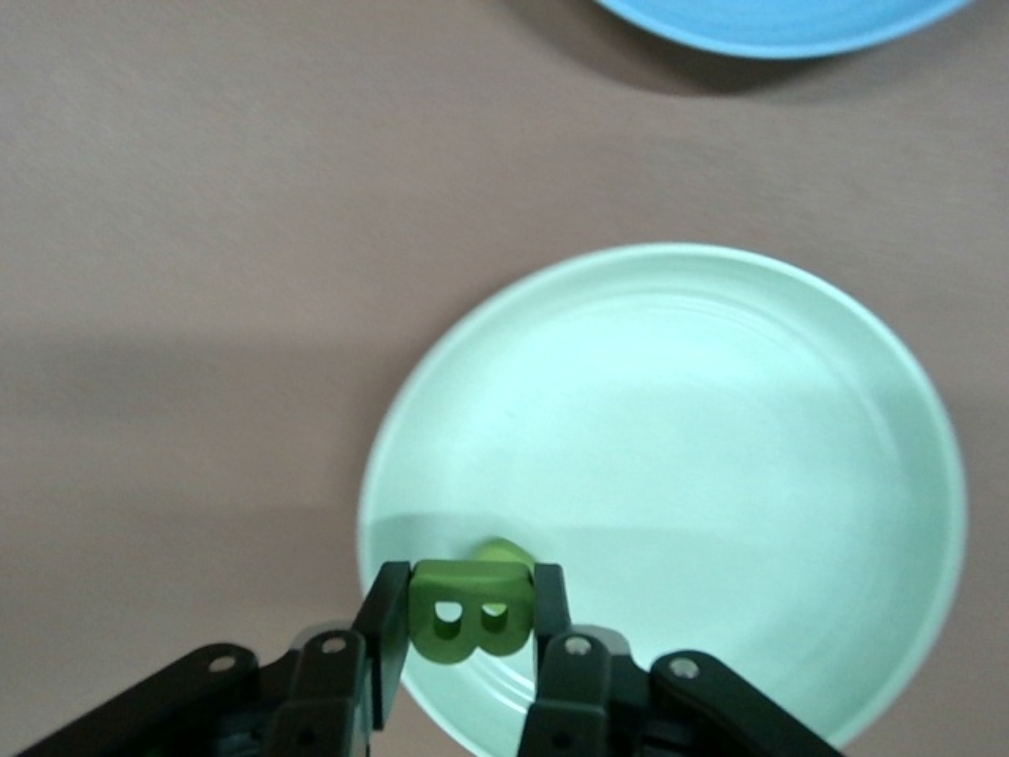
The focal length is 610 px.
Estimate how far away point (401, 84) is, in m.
0.19
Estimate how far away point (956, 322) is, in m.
0.20
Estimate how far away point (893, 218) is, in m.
0.20
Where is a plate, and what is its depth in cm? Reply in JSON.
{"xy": [685, 421], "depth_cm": 20.6}
